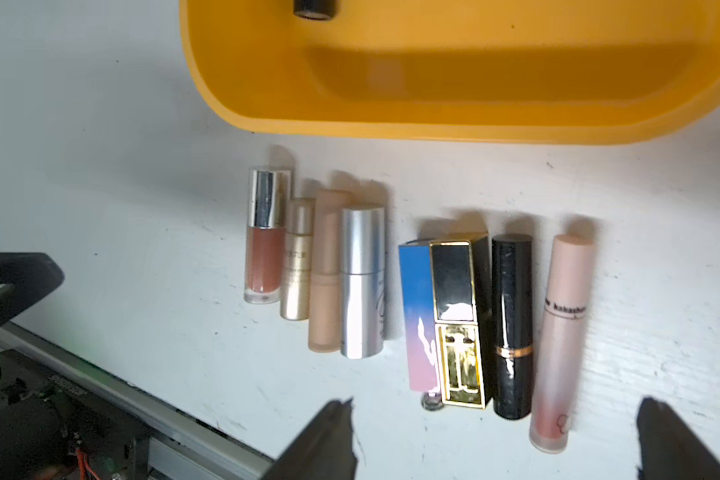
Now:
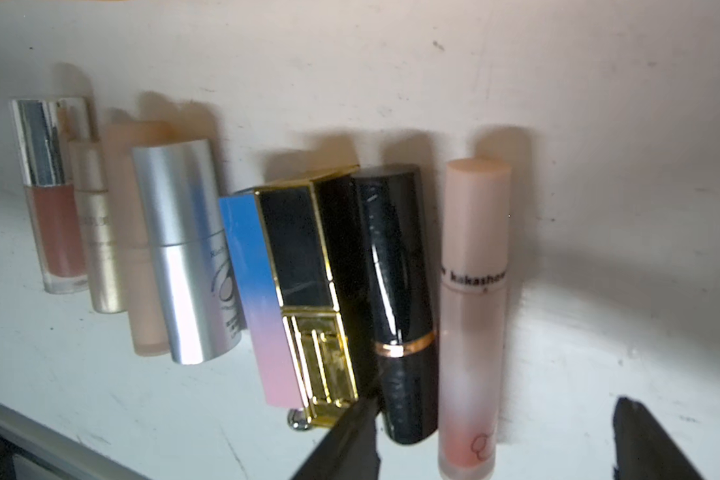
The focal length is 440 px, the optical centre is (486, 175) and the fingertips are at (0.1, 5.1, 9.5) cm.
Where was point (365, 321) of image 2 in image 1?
[491, 333]
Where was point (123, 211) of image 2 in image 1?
[319, 250]
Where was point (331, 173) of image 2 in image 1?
[473, 236]
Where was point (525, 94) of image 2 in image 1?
[602, 199]
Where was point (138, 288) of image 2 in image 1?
[319, 303]
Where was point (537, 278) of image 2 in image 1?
[601, 314]
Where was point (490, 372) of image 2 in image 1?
[572, 373]
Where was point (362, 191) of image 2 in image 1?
[501, 249]
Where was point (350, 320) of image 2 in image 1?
[482, 332]
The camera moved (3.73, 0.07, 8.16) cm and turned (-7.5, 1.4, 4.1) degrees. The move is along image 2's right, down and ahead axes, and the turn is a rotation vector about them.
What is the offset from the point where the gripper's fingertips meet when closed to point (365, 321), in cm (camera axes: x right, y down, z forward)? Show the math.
Same point in image 1: (491, 333)
Lens distortion: small
Without the rotation = (491, 333) rotated by (7.5, -1.4, -4.1) degrees = (489, 270)
Shift in x = 489 − 365 = 124 px
Pixels from centre = 489 − 486 = 3 px
Depth = (focal length × move right − pixels from centre × move ahead) ÷ shift = (440 × 3.73 − 3 × 8.16) ÷ 124 = (1641.2 − 24.48) ÷ 124 = 1616.72 ÷ 124 = 13.0 cm
Right of the camera ≈ -3.6 cm
Down from the camera ≈ 4.1 cm
From the fingertips = (right, down, depth) − fingertips = (-3.6, 4.1, 13.0) − (0.1, 5.1, 9.5) = (-3.7, -1.0, 3.5) cm
Is that point where the fingertips would close? no
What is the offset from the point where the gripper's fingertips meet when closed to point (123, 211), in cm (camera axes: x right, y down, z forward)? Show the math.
Same point in image 1: (319, 250)
Lens distortion: small
Without the rotation = (319, 250) rotated by (7.5, -1.4, -4.1) degrees = (313, 204)
Shift in x = 313 − 123 = 190 px
Pixels from centre = 313 − 486 = -173 px
Depth = (focal length × move right − pixels from centre × move ahead) ÷ shift = (440 × 3.73 − (-173) × 8.16) ÷ 190 = (1641.2 − (-1411.68)) ÷ 190 = 3052.88 ÷ 190 = 16.1 cm
Right of the camera ≈ -13.4 cm
Down from the camera ≈ 1.2 cm
From the fingertips = (right, down, depth) − fingertips = (-13.4, 1.2, 16.1) − (0.1, 5.1, 9.5) = (-13.5, -3.9, 6.6) cm
Is that point where the fingertips would close? no
